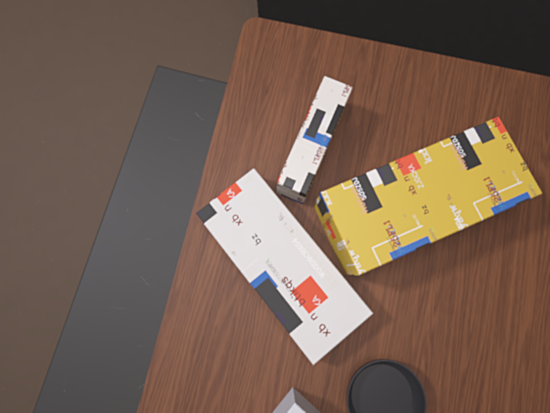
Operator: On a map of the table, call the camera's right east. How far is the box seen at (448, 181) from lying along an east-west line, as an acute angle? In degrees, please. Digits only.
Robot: 23
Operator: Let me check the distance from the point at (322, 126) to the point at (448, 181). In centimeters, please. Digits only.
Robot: 11.1
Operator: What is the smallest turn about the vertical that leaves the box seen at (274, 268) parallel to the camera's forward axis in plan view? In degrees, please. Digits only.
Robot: 37
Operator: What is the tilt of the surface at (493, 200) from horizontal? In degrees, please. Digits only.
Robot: 0
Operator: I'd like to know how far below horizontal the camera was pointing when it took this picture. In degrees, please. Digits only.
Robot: 80
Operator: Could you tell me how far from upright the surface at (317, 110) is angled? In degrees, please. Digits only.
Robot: 90
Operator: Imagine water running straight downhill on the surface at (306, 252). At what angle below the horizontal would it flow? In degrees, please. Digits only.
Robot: 0
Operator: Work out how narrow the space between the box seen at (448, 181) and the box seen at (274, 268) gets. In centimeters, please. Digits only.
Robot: 0.6
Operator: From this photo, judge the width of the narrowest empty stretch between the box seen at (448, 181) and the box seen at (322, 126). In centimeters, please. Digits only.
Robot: 1.0
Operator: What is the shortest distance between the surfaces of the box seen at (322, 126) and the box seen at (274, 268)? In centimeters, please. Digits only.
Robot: 0.5
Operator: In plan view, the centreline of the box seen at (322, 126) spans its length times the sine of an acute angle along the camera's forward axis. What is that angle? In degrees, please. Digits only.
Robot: 66
